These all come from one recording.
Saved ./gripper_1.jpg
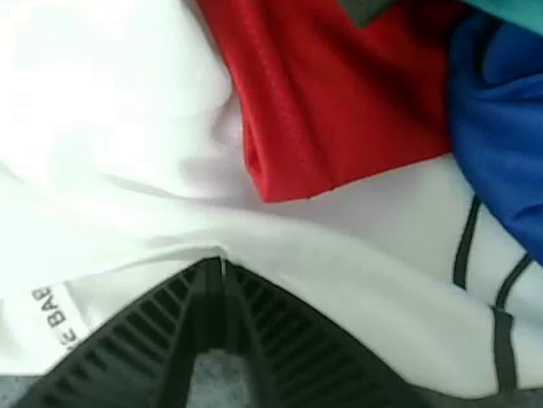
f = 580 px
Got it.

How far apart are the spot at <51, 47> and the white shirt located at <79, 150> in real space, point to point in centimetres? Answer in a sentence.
Measured point to point, the spot at <51, 47> and the white shirt located at <79, 150> are 2.2 centimeters apart.
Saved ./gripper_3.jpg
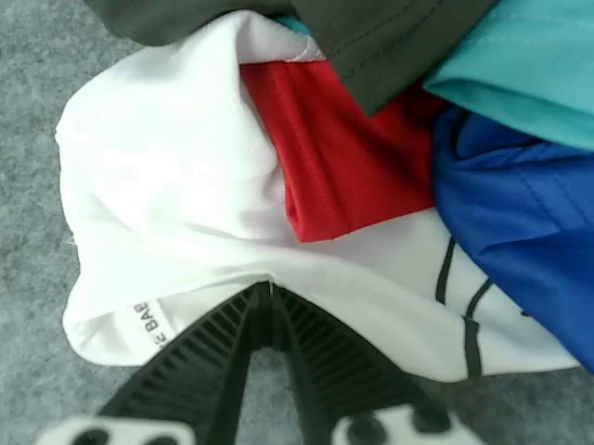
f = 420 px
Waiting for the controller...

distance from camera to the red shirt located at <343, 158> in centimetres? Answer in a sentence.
The z-distance from the camera to the red shirt located at <343, 158> is 13.5 centimeters.
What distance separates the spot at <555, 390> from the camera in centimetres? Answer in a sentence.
Relative to the camera, the spot at <555, 390> sits at a depth of 13.9 centimeters.
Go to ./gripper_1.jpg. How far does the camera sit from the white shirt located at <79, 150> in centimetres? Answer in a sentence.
Looking through the camera, the white shirt located at <79, 150> is about 12.5 centimeters away.
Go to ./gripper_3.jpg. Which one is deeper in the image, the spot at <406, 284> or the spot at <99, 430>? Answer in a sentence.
Between the spot at <99, 430> and the spot at <406, 284>, the more distant from the lens is the spot at <406, 284>.
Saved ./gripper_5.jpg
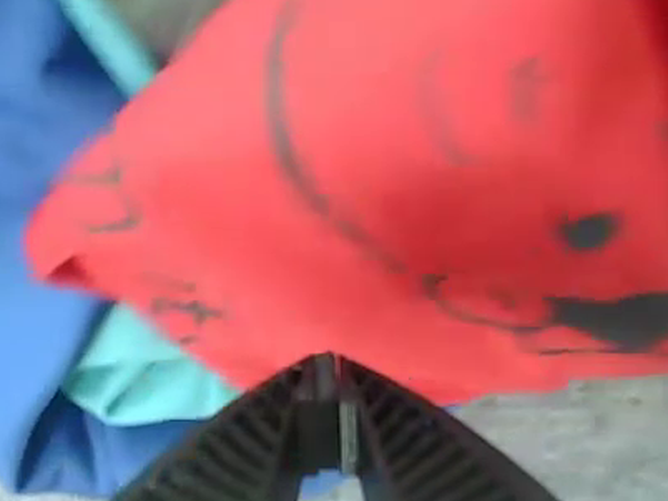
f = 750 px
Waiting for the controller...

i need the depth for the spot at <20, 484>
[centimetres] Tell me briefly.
The spot at <20, 484> is at a depth of 20.4 centimeters.
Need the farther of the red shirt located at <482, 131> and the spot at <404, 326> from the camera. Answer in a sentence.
From the camera's viewpoint, the farther of the red shirt located at <482, 131> and the spot at <404, 326> is the spot at <404, 326>.
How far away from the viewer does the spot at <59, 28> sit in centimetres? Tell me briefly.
The spot at <59, 28> sits 14.7 centimeters from the camera.
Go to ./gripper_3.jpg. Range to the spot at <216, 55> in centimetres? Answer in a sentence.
The camera sees the spot at <216, 55> at a depth of 10.9 centimeters.
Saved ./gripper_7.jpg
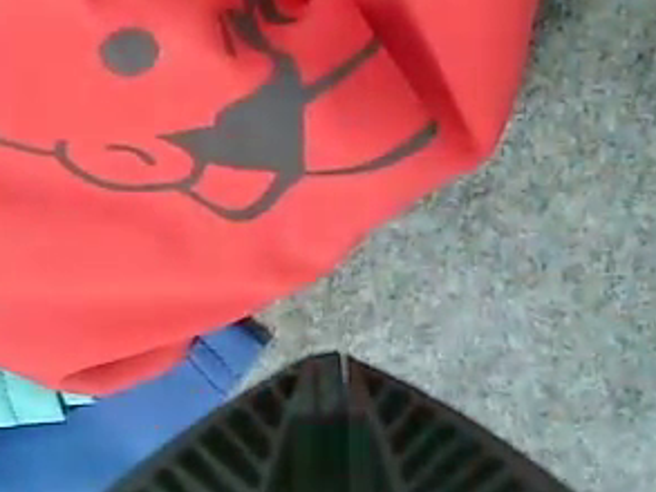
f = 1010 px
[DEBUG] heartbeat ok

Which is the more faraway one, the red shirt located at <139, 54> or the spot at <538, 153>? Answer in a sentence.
Of the red shirt located at <139, 54> and the spot at <538, 153>, the one farther from the camera is the spot at <538, 153>.
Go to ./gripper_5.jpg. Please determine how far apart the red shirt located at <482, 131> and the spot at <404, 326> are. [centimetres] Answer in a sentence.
The vector from the red shirt located at <482, 131> to the spot at <404, 326> has a length of 5.5 centimeters.
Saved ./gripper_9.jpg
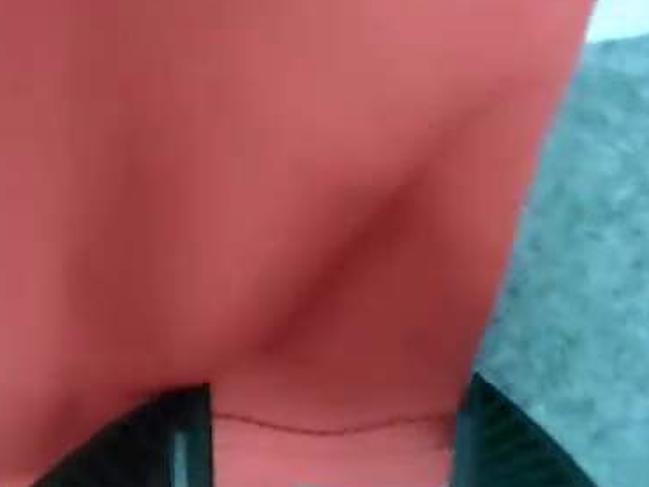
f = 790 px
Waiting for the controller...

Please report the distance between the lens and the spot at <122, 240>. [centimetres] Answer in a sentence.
The picture puts the spot at <122, 240> at a depth of 11.4 centimeters.
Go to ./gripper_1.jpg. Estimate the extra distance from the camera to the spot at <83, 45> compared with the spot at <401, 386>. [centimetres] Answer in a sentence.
Along the optical axis, the spot at <83, 45> is offset behind the spot at <401, 386> by 2.5 centimeters.
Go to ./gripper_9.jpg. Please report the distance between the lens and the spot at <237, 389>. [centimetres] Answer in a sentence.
Looking through the camera, the spot at <237, 389> is about 12.3 centimeters away.
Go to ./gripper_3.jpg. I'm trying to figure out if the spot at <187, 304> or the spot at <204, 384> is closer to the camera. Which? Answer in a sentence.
When the spot at <187, 304> and the spot at <204, 384> are compared by distance to the camera, the closer is the spot at <204, 384>.
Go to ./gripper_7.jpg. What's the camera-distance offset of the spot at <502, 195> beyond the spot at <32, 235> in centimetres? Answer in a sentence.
Depth-wise, the spot at <502, 195> exceeds the spot at <32, 235> by 4.3 centimeters.
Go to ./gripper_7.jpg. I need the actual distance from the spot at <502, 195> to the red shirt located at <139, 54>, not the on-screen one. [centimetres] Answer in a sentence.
The Euclidean distance from the spot at <502, 195> to the red shirt located at <139, 54> measures 11.1 centimeters.
